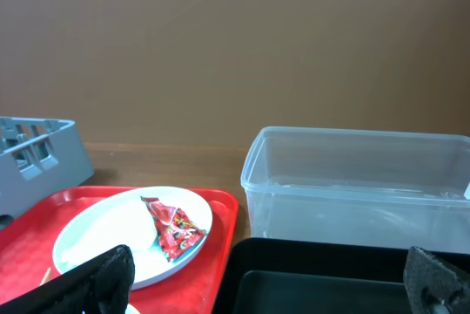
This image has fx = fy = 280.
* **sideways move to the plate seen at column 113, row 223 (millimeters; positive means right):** -214
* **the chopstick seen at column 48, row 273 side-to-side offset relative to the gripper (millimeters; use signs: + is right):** -250
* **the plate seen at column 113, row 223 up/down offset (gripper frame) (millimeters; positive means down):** 172
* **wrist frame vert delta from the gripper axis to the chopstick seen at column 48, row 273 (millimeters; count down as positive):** 180
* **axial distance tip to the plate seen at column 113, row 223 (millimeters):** 238
